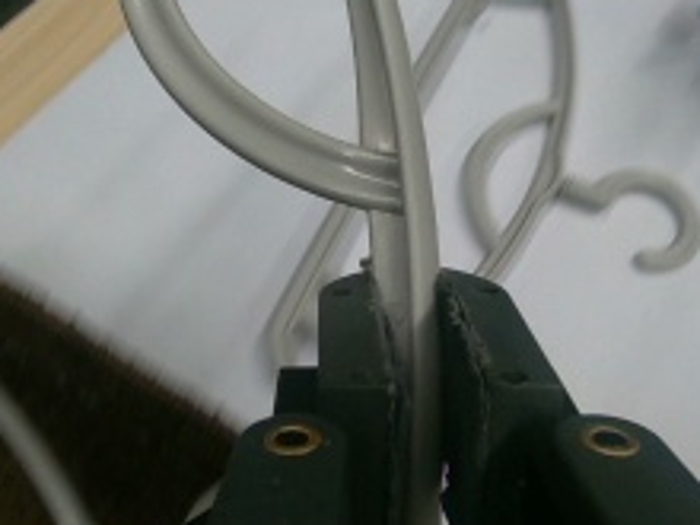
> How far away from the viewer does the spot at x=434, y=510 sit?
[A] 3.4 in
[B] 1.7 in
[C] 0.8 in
A
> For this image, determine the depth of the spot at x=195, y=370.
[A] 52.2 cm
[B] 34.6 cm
B
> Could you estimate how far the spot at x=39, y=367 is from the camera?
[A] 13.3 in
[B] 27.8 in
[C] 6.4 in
A
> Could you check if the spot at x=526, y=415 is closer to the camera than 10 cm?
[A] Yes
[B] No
A
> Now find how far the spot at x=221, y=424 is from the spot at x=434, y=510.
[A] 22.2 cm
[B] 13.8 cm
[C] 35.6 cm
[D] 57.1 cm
B
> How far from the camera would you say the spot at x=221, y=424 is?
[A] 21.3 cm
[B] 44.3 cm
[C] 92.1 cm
A
